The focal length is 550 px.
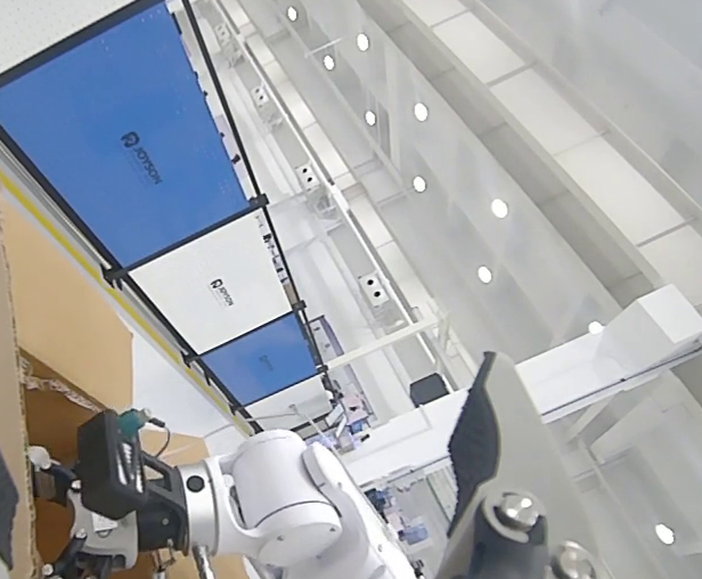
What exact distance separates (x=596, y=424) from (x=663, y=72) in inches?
201.32

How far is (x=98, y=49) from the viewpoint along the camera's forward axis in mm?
2224

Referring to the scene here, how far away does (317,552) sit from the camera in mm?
434

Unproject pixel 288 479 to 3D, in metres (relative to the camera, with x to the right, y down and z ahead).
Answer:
(-0.048, 0.154, 0.436)

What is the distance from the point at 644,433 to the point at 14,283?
9375 mm

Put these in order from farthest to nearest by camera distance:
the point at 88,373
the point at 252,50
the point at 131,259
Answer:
the point at 252,50 → the point at 131,259 → the point at 88,373

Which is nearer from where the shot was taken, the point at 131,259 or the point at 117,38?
the point at 117,38

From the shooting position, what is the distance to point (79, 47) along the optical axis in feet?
7.129

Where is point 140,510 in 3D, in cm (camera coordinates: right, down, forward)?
(-15.4, 16.7, 37.8)

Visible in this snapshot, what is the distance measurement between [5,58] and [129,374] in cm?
214.8

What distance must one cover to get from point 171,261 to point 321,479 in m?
3.203

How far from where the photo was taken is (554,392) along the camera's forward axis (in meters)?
7.541

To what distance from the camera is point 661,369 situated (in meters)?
7.454

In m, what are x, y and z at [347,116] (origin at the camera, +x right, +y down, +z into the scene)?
(-0.103, -3.364, 11.172)

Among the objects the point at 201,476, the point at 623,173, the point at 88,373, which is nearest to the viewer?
the point at 201,476

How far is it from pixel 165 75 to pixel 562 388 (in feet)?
21.497

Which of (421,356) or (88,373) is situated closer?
(88,373)

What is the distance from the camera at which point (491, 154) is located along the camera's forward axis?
9322 millimetres

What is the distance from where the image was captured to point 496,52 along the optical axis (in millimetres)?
9408

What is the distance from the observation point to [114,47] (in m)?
2.254

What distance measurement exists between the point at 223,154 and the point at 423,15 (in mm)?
7863

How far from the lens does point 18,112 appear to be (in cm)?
222.2

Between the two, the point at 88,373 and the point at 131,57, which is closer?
the point at 88,373
